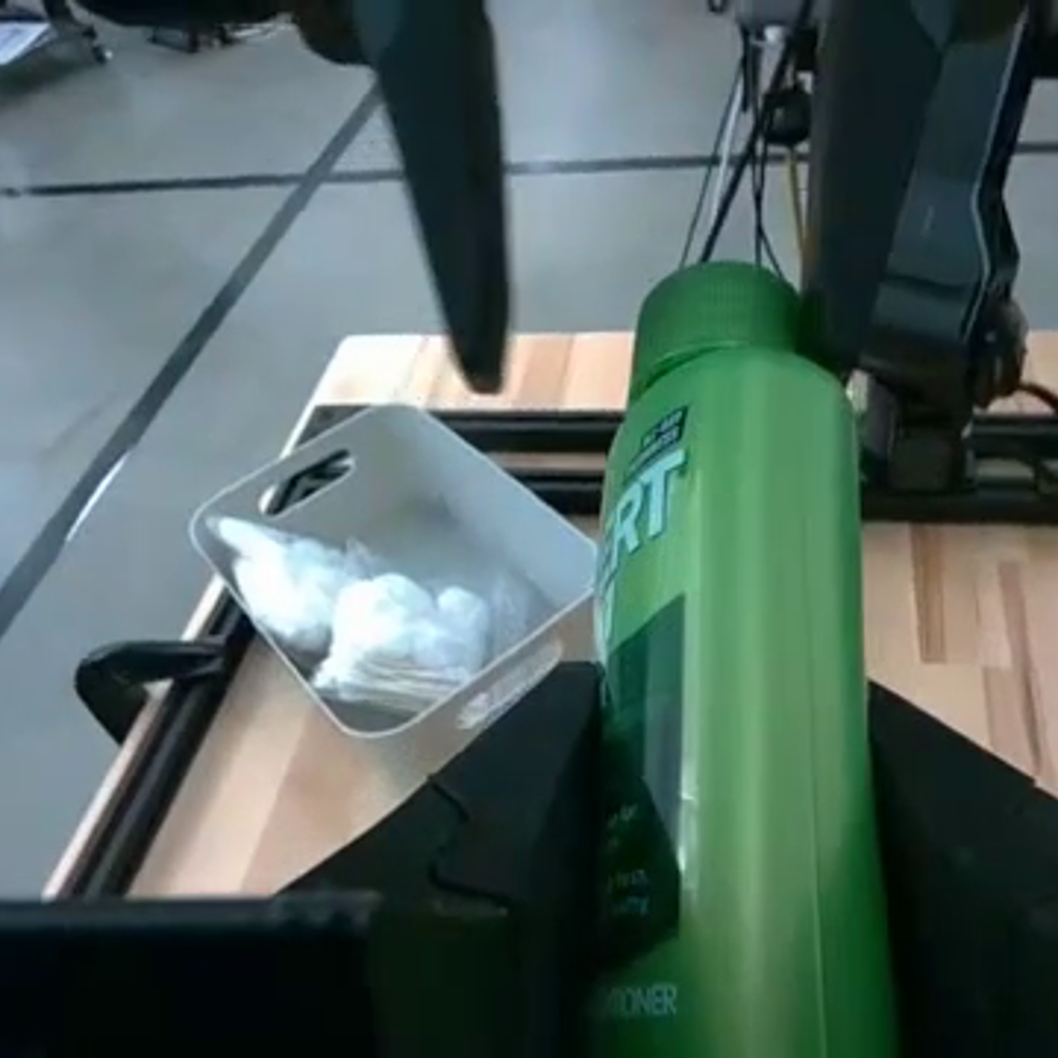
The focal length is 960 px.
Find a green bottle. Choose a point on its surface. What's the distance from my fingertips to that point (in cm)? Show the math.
Where the fingertips would meet: pixel (702, 704), depth ≈ 11.0 cm
Green bottle: pixel (739, 648), depth ≈ 8.1 cm
Ahead = object depth - fingertip depth = 8.1 - 11.0 = -2.9 cm
Right of the fingertips ≈ 0.0 cm
Down from the fingertips ≈ -1.0 cm
Distance = √(ahead² + right² + down²) = √((-2.9)² + 0.0² + (-1.0)²) = 3.1 cm
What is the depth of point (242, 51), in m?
3.552
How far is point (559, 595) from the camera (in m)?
0.480
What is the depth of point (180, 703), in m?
0.486
